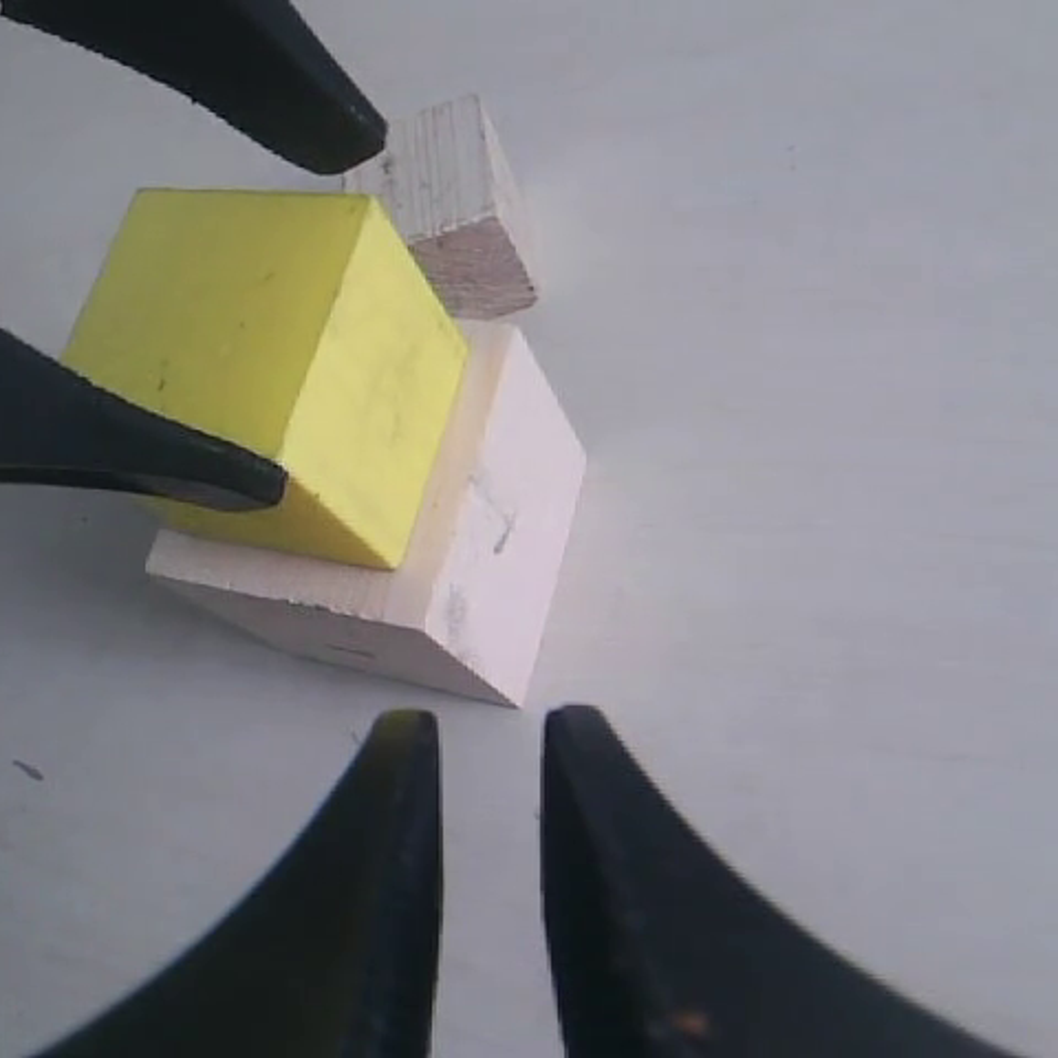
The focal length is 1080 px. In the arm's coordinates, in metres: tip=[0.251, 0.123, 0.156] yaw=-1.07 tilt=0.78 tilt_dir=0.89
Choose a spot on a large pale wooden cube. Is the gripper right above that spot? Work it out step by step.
Large pale wooden cube: at (448, 622)
Going straight down, the gripper lands at: (711, 856)
Error right in the picture ≈ -0.050 m
Error up in the picture ≈ 0.049 m
Picture right, in the arm's axes = (cos(yaw), sin(yaw)) = (cos(-1.07), sin(-1.07)) = (0.480, -0.877)
Picture up, in the arm's axes = (-sin(yaw), cos(yaw)) = (0.877, 0.480)
Move = error right × picture right + error up × picture up = -0.050 × (0.480, -0.877) + 0.049 × (0.877, 0.480) = (0.019, 0.067) m
Target = tip + move = (0.251, 0.123) + (0.019, 0.067) = (0.270, 0.190) m
Distance to move = √(0.019² + 0.067²) = 0.070 m
Lined up (within 0.02 m)? 0.070 ≥ 0.02, so no
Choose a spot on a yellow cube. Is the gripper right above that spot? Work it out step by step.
Yellow cube: at (272, 320)
Going straight down, the gripper lands at: (711, 856)
Error right in the picture ≈ -0.061 m
Error up in the picture ≈ 0.094 m
Picture right, in the arm's axes = (cos(yaw), sin(yaw)) = (cos(-1.07), sin(-1.07)) = (0.480, -0.877)
Picture up, in the arm's axes = (-sin(yaw), cos(yaw)) = (0.877, 0.480)
Move = error right × picture right + error up × picture up = -0.061 × (0.480, -0.877) + 0.094 × (0.877, 0.480) = (0.053, 0.099) m
Target = tip + move = (0.251, 0.123) + (0.053, 0.099) = (0.304, 0.222) m
Distance to move = √(0.053² + 0.099²) = 0.112 m
Lined up (within 0.02 m)? 0.112 ≥ 0.02, so no
